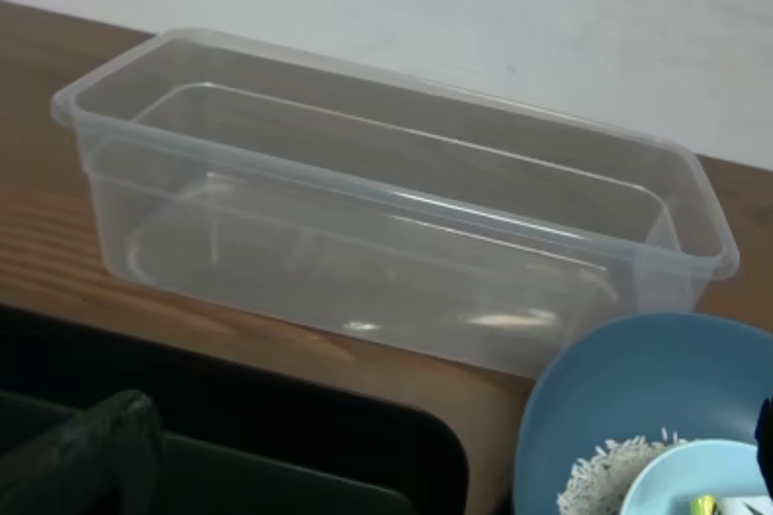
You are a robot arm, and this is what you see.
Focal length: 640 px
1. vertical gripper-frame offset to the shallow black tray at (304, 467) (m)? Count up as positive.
-0.143
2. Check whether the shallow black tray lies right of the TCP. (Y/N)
N
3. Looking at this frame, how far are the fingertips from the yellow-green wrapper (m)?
0.179
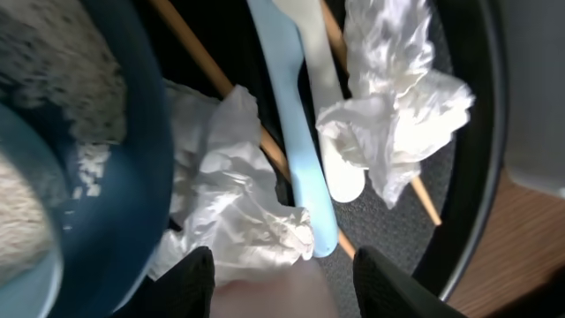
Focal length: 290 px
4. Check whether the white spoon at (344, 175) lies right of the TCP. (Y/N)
Y
